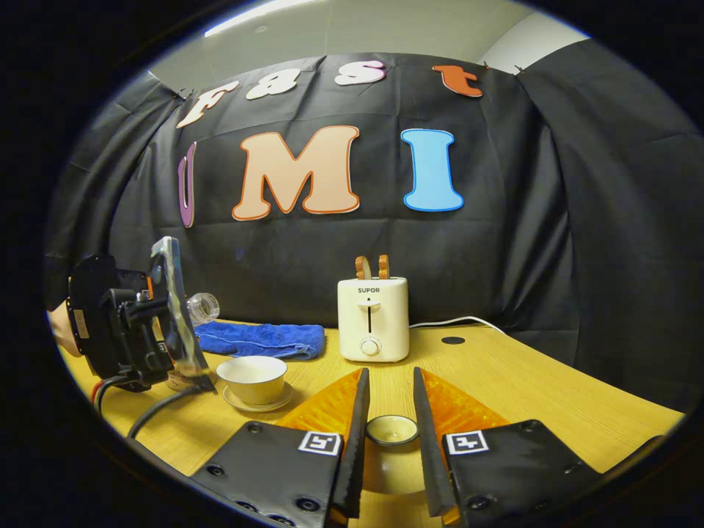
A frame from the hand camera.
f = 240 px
- Could you tell me how far apart the spot at (298, 192) and the lid at (390, 430) really are?
- 627 millimetres.
- depth of the spot at (298, 192)
- 603 millimetres.
- Estimate the camera's range to the spot at (287, 424).
- 76 millimetres.
- The lid at (390, 430) — depth?
- 87 millimetres.
